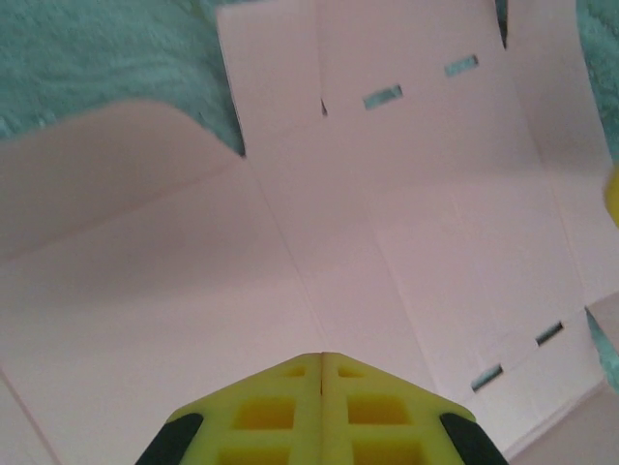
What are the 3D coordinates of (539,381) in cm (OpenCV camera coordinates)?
(12.1, 8.0, 20.2)

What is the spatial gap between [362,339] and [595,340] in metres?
0.15

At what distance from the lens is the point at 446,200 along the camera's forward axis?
17.8cm

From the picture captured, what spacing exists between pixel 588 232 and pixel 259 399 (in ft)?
0.71

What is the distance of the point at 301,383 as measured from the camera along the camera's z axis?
0.242 ft

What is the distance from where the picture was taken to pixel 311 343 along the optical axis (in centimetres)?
15.9

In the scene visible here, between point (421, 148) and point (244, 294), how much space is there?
0.332ft

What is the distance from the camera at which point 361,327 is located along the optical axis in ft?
0.55

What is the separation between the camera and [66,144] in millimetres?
128

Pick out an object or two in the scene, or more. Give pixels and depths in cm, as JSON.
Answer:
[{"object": "pink card", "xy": [406, 232], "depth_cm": 17.2}]

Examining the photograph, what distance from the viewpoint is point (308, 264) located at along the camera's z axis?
0.516 ft

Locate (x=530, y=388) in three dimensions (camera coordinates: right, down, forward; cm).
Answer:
(11.5, 8.3, 20.1)

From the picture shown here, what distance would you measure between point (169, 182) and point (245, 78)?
1.93 inches

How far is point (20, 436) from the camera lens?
127 mm

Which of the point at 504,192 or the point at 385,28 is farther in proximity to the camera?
the point at 504,192

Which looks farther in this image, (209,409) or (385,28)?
(385,28)

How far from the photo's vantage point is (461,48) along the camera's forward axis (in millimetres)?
178

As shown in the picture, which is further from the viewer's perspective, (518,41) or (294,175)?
(518,41)
